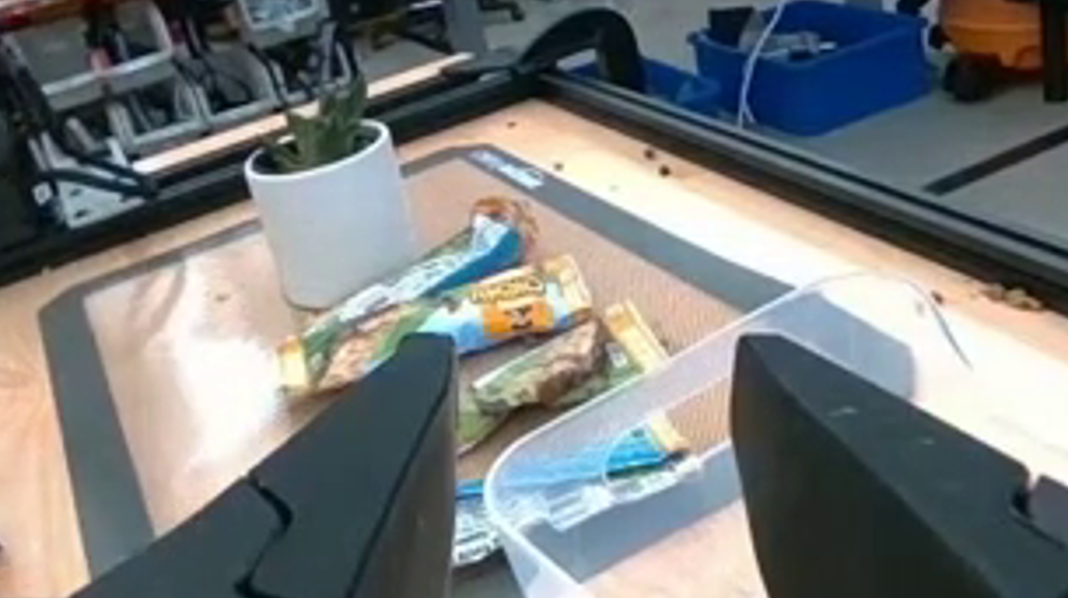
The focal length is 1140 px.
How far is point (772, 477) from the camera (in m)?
0.095
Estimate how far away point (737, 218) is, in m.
0.555
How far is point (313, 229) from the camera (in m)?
0.549
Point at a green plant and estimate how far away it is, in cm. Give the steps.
Position in the image: (323, 138)
Opposite edges: (270, 157), (361, 112)
Apparent span = √((361 - 270)² + (157 - 112)²) = 102 px
Actual span ≈ 5.2 cm
Depth = focal length × actual span / apparent span = 1140 × 5.2 / 102 = 58.1 cm
